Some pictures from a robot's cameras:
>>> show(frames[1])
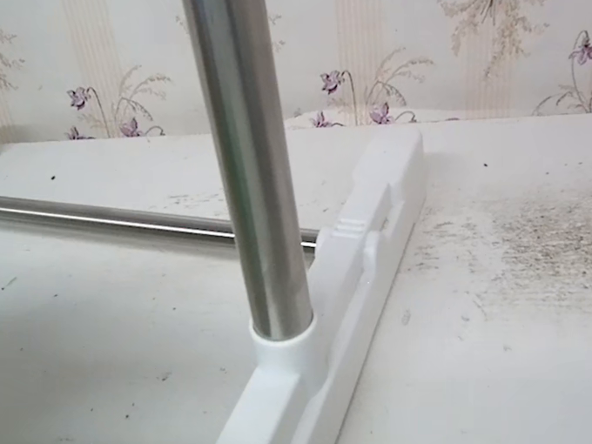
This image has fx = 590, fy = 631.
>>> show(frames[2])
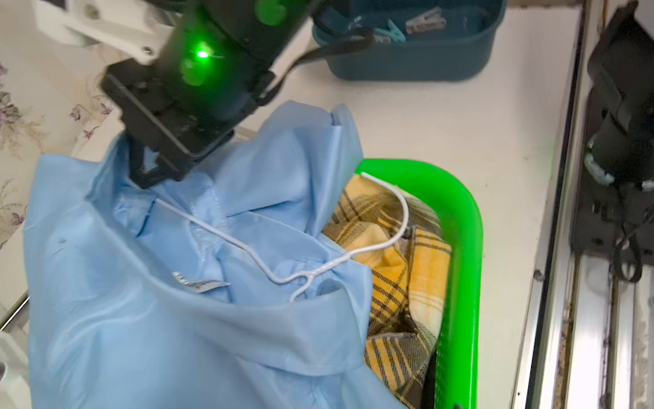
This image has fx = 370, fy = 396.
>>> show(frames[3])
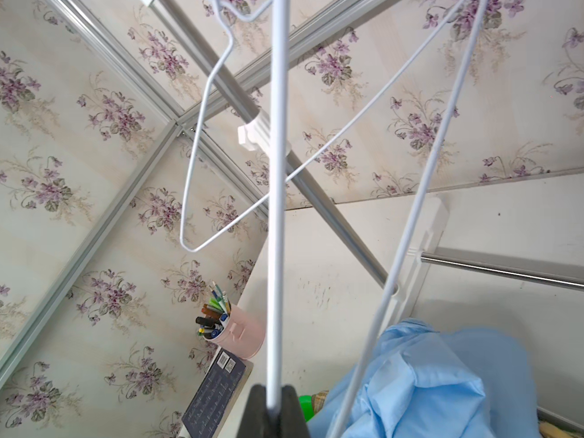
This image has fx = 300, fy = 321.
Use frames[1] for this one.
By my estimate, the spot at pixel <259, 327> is 21.5 cm from the camera.
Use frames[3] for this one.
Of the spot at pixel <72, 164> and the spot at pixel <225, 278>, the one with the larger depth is the spot at pixel <225, 278>.
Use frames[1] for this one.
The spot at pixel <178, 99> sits 55.7 cm from the camera.
